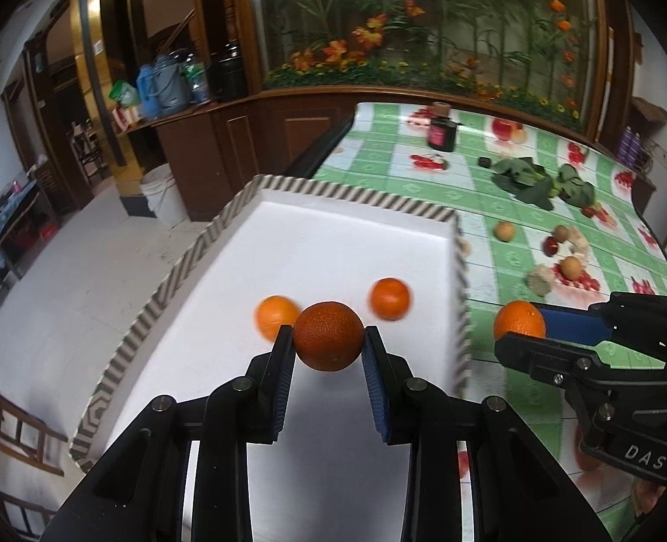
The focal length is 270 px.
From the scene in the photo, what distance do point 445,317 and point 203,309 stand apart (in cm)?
20.3

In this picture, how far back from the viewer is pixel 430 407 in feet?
0.221

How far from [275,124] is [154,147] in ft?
3.371

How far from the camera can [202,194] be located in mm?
1445

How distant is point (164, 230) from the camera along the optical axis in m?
1.590

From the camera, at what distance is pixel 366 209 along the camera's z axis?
280 millimetres

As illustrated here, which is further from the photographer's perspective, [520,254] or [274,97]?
[274,97]

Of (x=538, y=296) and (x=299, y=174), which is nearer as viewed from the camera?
(x=538, y=296)

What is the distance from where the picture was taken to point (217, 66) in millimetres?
946

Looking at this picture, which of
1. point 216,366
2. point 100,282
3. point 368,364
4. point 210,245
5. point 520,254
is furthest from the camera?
point 100,282

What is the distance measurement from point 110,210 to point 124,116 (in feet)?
4.173

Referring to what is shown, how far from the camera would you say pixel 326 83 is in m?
1.052

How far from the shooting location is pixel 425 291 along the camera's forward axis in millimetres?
225

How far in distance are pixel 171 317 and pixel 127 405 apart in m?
0.086

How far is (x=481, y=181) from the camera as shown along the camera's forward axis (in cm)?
36.6

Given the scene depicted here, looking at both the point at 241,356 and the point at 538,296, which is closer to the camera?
the point at 241,356

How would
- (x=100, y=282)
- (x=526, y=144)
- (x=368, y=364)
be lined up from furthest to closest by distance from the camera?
(x=100, y=282) → (x=526, y=144) → (x=368, y=364)

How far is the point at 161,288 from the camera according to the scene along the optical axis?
176mm

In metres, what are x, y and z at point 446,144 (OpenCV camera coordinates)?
(0.211, -0.236, 0.432)

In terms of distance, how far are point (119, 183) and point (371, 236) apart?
7.437ft

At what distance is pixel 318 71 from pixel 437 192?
43.44 inches

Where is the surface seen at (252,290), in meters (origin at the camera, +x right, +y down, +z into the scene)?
(-0.069, 0.016, 0.224)

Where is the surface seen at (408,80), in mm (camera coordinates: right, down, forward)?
(356, -887, 995)
